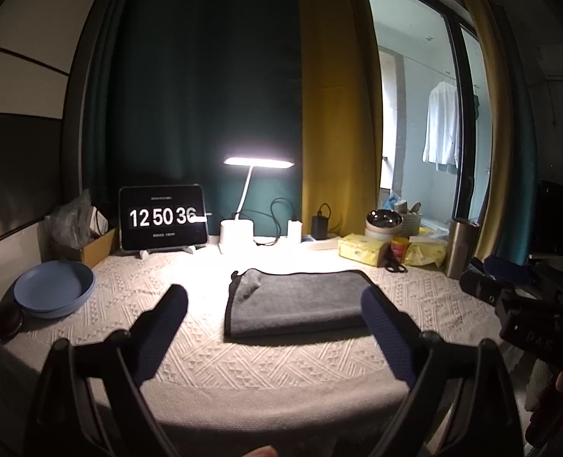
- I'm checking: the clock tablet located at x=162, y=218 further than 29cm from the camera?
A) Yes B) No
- A) Yes
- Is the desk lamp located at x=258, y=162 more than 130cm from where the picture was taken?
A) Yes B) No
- B) No
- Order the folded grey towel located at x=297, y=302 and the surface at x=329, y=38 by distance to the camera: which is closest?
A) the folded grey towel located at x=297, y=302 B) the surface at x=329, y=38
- A) the folded grey towel located at x=297, y=302
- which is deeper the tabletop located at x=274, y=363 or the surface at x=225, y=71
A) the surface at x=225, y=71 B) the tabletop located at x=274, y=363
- A) the surface at x=225, y=71
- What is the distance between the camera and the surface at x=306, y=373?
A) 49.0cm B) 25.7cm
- B) 25.7cm
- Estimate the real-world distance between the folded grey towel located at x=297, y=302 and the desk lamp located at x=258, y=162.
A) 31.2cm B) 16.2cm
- A) 31.2cm
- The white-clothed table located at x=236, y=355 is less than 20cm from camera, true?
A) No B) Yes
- A) No
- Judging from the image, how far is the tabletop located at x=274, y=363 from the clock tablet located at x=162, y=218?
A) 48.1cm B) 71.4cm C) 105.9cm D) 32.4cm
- A) 48.1cm
